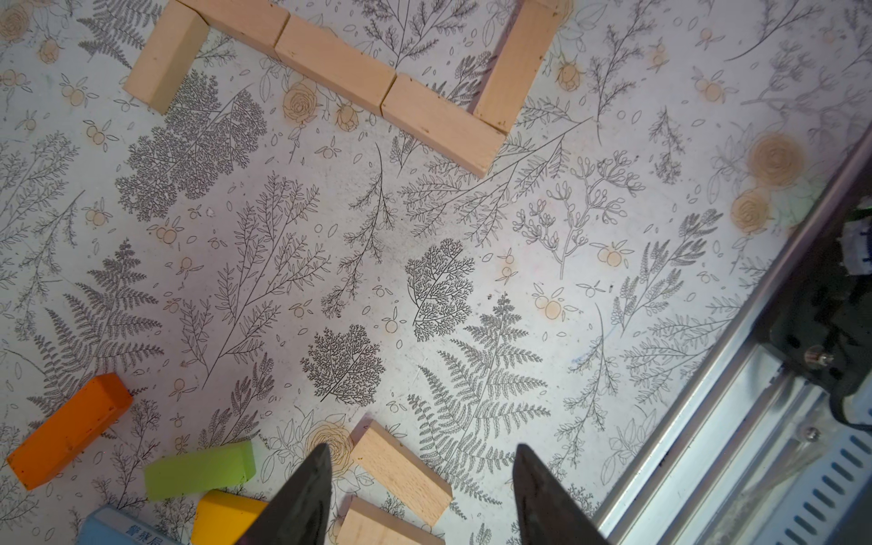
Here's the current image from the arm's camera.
Please, the length of the green block @ (x=222, y=466)?
A) 6 cm
B) 12 cm
C) 8 cm
D) 17 cm
C
In this image, is the green block @ (x=222, y=466) narrower than 1 cm?
A) No
B) Yes
A
From this vantage point, how far off is the green block @ (x=222, y=466)?
A) 11 cm
B) 22 cm
B
